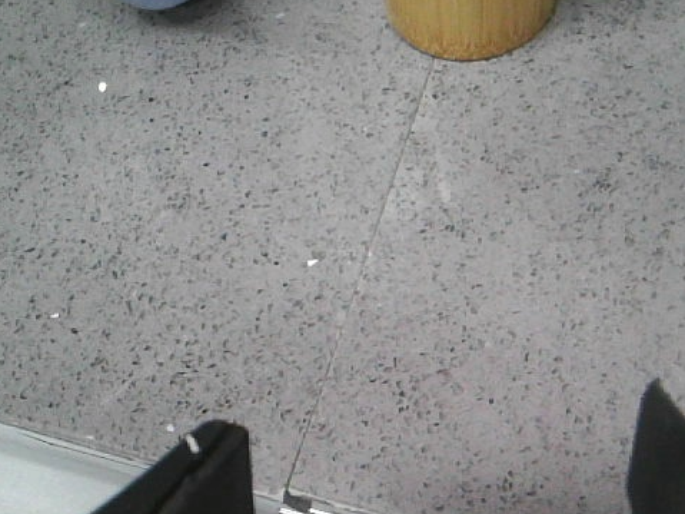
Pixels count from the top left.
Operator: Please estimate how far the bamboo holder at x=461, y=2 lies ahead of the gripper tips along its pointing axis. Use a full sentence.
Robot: The forward distance from the fingertips along the tool axis to the bamboo holder at x=461, y=2 is 8.2 inches.
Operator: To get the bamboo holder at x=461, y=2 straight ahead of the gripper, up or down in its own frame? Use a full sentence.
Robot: To aim directly at the bamboo holder at x=461, y=2, the end effector must shift, in its own frame, up.
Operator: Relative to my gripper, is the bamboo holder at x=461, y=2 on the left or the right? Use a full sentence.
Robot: To grasp the bamboo holder at x=461, y=2, the jaws have to slide right.
